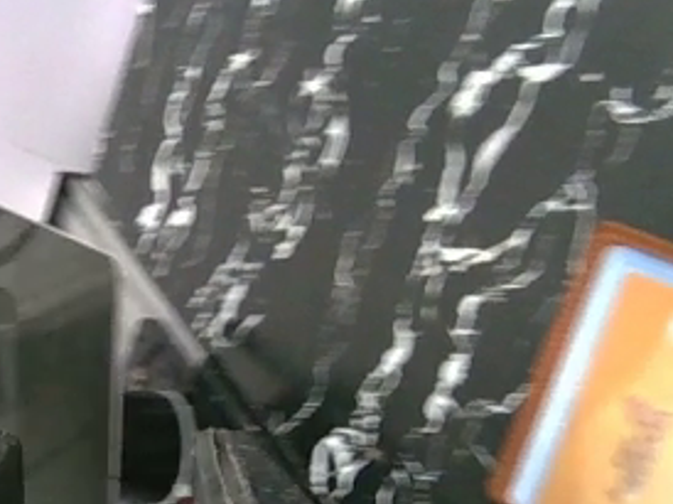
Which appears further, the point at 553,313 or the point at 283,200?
the point at 283,200

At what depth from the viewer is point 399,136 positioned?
0.440 meters

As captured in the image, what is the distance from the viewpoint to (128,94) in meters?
0.690

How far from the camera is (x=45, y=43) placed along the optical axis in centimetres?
70.2

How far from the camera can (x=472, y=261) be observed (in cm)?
39.2

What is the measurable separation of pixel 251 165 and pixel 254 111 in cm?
3.1

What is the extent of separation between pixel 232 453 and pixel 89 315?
7.5cm

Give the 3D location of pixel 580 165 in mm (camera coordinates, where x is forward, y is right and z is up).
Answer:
(358, 83, 29)

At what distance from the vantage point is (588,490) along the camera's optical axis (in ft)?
1.044

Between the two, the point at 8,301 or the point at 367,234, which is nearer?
the point at 8,301

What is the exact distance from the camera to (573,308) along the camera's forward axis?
1.118 ft

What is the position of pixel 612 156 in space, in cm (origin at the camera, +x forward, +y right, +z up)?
(34.9, 9.0, 3.1)

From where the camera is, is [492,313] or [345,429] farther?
[345,429]

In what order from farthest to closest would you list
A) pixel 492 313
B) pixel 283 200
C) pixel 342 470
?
pixel 283 200 → pixel 342 470 → pixel 492 313

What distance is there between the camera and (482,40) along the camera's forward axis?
0.409 meters

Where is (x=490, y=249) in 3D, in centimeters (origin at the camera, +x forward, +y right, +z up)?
(38.6, 5.7, 0.0)

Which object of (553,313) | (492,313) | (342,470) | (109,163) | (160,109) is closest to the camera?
(553,313)

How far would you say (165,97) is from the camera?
639mm

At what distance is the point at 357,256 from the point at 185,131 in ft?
0.670

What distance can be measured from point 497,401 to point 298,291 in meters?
0.143

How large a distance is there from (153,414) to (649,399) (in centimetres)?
27.6

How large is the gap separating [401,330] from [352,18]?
0.160 m

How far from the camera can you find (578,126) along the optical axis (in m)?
0.363
